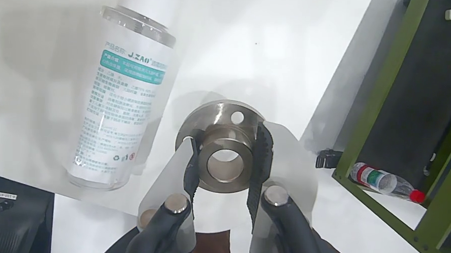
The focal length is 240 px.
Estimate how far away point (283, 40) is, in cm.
15.5
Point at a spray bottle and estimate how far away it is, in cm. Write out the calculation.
Location: (136, 48)
Edges: (100, 46), (170, 61)
Span in pixels = sqrt((170 - 100)^2 + (61 - 46)^2) = 72 px
True span ≈ 3.4 cm
Distance = focal length * true span / span in pixels = 240 * 3.4 / 72 = 11.3 cm
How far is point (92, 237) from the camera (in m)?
0.49
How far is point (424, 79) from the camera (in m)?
0.70
